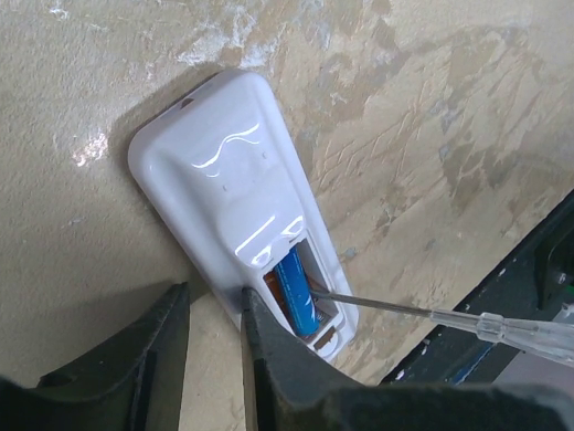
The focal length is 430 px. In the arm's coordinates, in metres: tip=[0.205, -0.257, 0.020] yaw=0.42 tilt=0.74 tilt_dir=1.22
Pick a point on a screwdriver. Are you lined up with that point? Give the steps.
Screwdriver: at (555, 342)
Spot straight below the gripper: (214, 295)
Offset right in the picture ≈ 0.082 m
Offset up in the picture ≈ -0.006 m
Picture right, in the arm's axes = (cos(yaw), sin(yaw)) = (cos(0.42), sin(0.42)) = (0.913, 0.408)
Picture up, in the arm's axes = (-sin(yaw), cos(yaw)) = (-0.408, 0.913)
Move = offset right × picture right + offset up × picture up = 0.082 × (0.913, 0.408) + (-0.006) × (-0.408, 0.913) = (0.077, 0.028) m
New position = tip + move = (0.205, -0.257) + (0.077, 0.028) = (0.282, -0.229) m
Distance to move = √(0.077² + 0.028²) = 0.082 m
Lined up (within 0.02 m)? 0.082 ≥ 0.02, so no
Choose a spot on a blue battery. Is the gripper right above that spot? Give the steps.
Blue battery: at (290, 271)
Spot straight below the gripper: (214, 295)
Offset right in the picture ≈ 0.028 m
Offset up in the picture ≈ 0.005 m
Picture right, in the arm's axes = (cos(yaw), sin(yaw)) = (cos(0.42), sin(0.42)) = (0.913, 0.408)
Picture up, in the arm's axes = (-sin(yaw), cos(yaw)) = (-0.408, 0.913)
Move = offset right × picture right + offset up × picture up = 0.028 × (0.913, 0.408) + 0.005 × (-0.408, 0.913) = (0.024, 0.016) m
New position = tip + move = (0.205, -0.257) + (0.024, 0.016) = (0.229, -0.241) m
Distance to move = √(0.024² + 0.016²) = 0.029 m
Lined up (within 0.02 m)? 0.029 ≥ 0.02, so no
